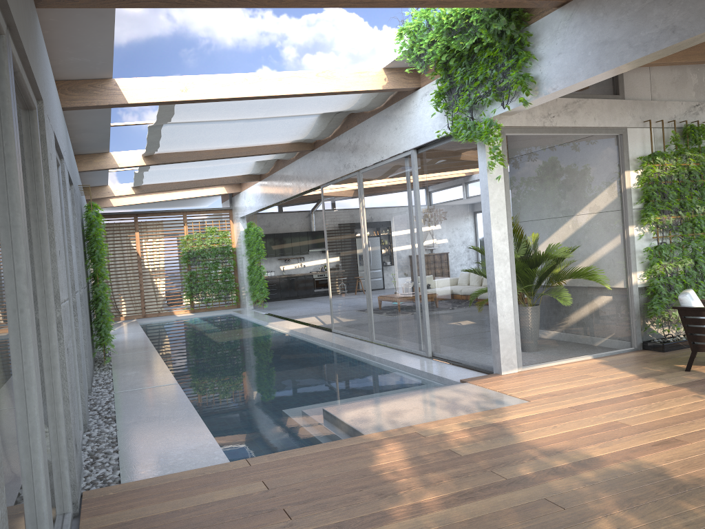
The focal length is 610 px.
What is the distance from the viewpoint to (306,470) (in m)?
4.08

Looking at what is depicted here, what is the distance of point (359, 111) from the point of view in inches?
361

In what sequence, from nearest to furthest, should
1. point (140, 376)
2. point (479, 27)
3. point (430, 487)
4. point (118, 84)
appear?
1. point (430, 487)
2. point (479, 27)
3. point (118, 84)
4. point (140, 376)

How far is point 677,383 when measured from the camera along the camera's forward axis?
559 centimetres

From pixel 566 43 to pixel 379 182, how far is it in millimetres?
4076

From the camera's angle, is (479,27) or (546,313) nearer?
(479,27)

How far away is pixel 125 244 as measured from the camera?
18.2 meters

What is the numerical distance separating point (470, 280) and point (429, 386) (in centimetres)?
135

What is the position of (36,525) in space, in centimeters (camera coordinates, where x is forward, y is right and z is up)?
(243, -126, -104)

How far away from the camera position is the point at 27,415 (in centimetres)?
244

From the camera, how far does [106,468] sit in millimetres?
4479

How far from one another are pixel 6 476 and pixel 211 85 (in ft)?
17.9

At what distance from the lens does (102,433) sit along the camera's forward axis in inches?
214

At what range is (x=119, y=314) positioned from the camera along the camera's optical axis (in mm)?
18253

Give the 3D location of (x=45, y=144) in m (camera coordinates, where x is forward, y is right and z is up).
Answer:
(3.64, -1.83, 0.72)

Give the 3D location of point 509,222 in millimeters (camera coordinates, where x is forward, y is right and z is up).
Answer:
(6588, 1690, 449)

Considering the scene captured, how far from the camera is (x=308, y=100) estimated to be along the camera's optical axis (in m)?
7.98

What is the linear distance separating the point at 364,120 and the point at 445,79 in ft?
8.58

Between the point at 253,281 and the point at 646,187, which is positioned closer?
the point at 646,187

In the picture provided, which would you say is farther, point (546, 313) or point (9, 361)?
point (546, 313)

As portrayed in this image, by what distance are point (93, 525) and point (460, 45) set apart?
5111 millimetres

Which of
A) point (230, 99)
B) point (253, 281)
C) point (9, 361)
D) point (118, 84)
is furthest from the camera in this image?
point (253, 281)

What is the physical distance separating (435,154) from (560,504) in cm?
509
